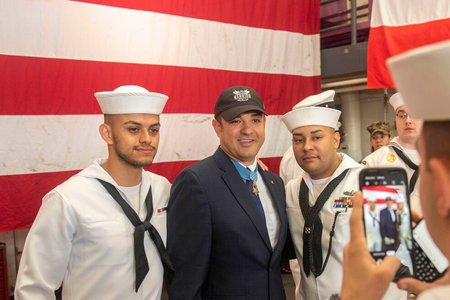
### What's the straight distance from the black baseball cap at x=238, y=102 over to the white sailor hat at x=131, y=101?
Straight line: 0.38 metres.

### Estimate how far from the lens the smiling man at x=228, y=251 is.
About 1.92 metres.

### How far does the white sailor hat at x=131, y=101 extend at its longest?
0.25 metres.

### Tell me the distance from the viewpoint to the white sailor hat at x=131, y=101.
Roughly 2.04 metres from the viewpoint.

